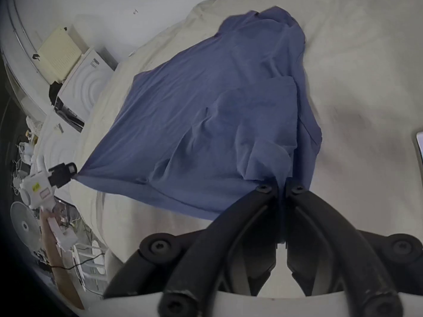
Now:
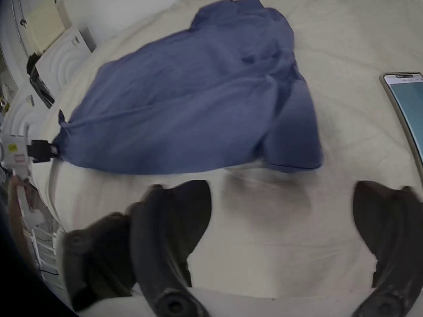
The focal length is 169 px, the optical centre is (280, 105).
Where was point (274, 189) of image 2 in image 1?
hidden
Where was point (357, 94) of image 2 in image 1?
[387, 162]
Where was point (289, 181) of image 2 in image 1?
hidden
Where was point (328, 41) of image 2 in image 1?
[360, 83]
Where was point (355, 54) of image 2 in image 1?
[389, 102]
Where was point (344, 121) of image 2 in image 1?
[370, 195]
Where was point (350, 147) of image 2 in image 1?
[371, 222]
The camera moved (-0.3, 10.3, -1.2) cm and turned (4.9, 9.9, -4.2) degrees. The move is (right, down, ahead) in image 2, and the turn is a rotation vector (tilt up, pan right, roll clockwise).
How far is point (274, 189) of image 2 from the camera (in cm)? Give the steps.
In image 1: hidden, so can't triangulate
Estimated depth ≈ 13.5 cm
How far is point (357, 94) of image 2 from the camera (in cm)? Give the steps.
In image 1: (387, 162)
Lens distortion: too large to triangulate
Estimated depth ≈ 19.0 cm
